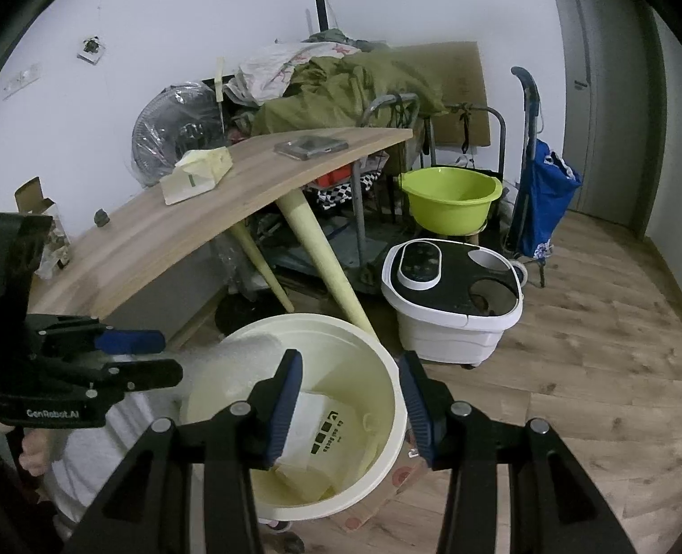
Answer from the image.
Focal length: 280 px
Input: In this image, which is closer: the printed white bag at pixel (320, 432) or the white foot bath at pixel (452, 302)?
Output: printed white bag
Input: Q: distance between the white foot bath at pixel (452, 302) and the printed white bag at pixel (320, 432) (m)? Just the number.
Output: 0.494
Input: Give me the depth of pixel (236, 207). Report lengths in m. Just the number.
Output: 0.288
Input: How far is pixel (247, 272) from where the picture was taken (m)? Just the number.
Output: 1.210
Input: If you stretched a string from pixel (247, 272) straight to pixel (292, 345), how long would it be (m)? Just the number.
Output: 0.935
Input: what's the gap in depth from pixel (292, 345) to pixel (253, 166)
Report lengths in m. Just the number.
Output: 0.079
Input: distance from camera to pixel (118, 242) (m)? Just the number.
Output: 0.323
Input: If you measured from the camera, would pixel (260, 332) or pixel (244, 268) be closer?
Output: pixel (260, 332)
